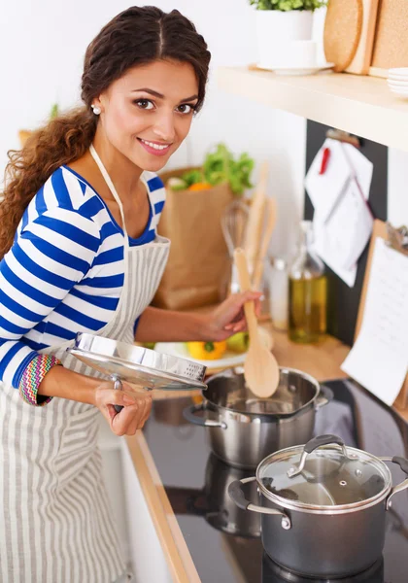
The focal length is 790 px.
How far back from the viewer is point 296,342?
183 cm

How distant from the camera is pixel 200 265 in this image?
1992mm

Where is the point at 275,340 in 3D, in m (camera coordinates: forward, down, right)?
(1.85, 0.11, 0.17)

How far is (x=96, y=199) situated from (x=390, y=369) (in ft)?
2.25

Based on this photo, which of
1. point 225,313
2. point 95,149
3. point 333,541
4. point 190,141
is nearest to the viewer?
point 333,541

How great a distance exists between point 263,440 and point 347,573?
0.28 m

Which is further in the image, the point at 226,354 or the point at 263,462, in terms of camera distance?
the point at 226,354

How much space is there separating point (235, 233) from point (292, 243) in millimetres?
185

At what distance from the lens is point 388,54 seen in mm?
1180

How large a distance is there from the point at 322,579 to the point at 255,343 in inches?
18.3

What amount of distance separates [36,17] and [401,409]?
4.11 ft

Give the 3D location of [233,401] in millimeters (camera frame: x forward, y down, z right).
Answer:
(1429, 198, 53)

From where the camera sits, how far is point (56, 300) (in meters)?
1.11

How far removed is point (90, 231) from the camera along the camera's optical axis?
110cm

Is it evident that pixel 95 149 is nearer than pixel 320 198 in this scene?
Yes

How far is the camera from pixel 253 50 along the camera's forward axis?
203cm

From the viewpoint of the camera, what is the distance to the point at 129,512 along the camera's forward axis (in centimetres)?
161

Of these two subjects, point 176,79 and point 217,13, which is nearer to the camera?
point 176,79

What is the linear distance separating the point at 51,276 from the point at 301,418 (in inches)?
17.9

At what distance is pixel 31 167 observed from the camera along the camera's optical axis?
4.03 ft

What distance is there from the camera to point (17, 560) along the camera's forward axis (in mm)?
1269

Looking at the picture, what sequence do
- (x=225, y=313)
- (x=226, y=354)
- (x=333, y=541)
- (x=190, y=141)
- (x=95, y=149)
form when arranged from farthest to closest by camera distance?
(x=190, y=141) → (x=226, y=354) → (x=225, y=313) → (x=95, y=149) → (x=333, y=541)

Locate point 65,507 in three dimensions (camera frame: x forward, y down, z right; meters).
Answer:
(1.31, 0.36, -0.23)
